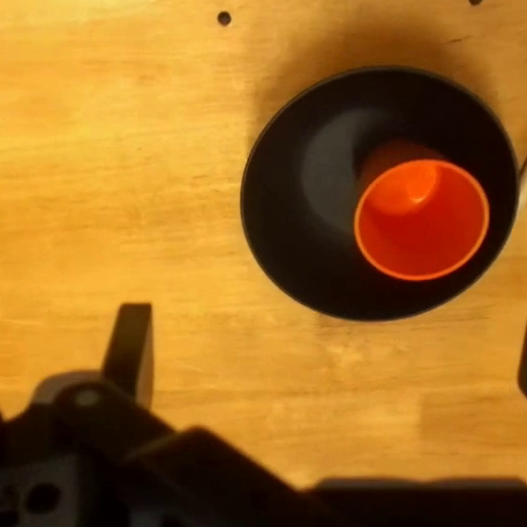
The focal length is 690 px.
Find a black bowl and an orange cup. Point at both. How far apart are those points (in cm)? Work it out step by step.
Black bowl: pixel (371, 107), depth ≈ 46.8 cm
Orange cup: pixel (421, 217), depth ≈ 48.8 cm
Gap in the image plane ≈ 8.4 cm
Depth gap = 48.8 - 46.8 = 2.0 cm
Distance = √(gap in the image plane² + depth gap²) = √(8.4² + 2.0²) = 8.6 cm
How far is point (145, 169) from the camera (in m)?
0.51
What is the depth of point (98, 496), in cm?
11.6
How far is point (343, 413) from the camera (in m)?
0.59
